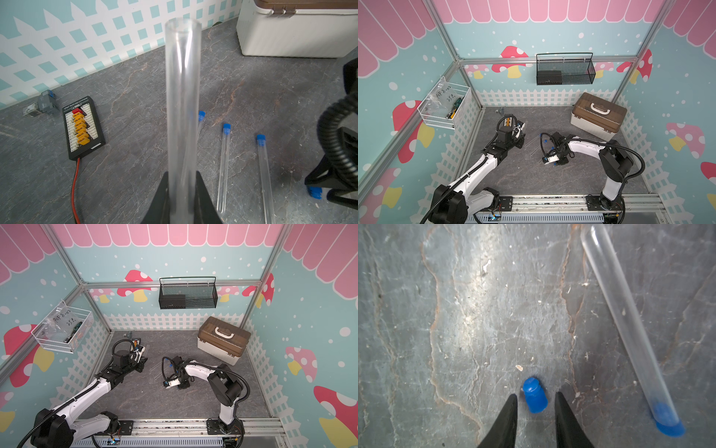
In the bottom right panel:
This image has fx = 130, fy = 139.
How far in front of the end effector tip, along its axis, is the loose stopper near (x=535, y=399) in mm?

5 millimeters

